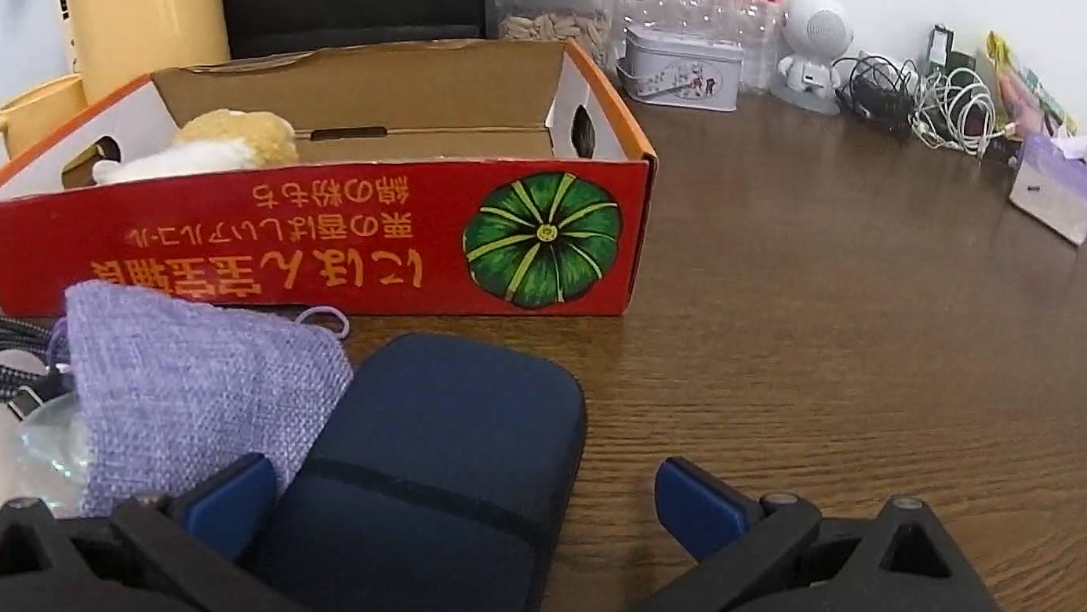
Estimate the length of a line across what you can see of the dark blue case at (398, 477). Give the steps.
Actual size ≈ 6.6 cm
Opposite edges: (310, 453), (560, 523)
Apparent size = sqrt((560 - 310)^2 + (523 - 453)^2) = 260 px
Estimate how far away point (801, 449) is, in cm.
17.9
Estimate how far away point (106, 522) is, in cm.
7.8
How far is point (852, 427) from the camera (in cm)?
18.4
